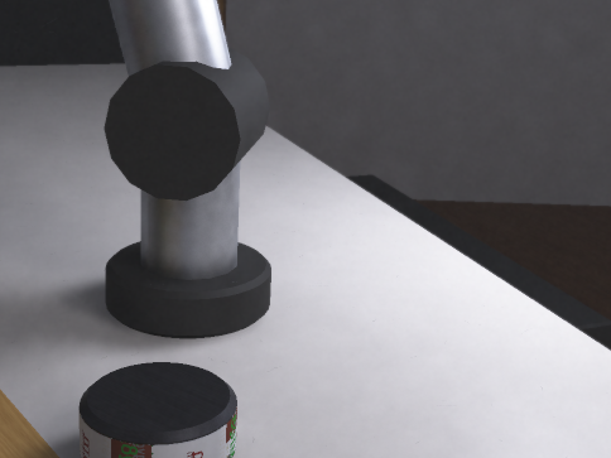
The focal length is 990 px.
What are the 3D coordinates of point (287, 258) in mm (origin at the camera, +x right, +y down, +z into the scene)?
(-16, 25, 847)

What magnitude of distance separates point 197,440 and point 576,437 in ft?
0.754

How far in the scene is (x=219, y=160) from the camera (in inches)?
25.62

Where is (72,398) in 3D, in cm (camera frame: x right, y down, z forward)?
(-14.1, 10.2, 60.7)

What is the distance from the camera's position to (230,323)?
0.695 m

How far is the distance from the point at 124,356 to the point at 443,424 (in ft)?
0.703

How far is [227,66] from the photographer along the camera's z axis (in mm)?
676

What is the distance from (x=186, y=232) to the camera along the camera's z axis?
0.688 metres

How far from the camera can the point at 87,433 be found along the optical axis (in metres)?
0.522

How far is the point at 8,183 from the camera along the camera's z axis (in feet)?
3.298

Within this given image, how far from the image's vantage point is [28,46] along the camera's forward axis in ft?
5.252

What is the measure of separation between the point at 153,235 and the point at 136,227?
0.207 metres

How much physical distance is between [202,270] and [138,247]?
0.078 meters

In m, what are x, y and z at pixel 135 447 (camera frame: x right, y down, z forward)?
(-0.086, 0.110, 0.507)

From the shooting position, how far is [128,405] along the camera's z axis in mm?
532

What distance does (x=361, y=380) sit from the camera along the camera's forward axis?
0.646 metres
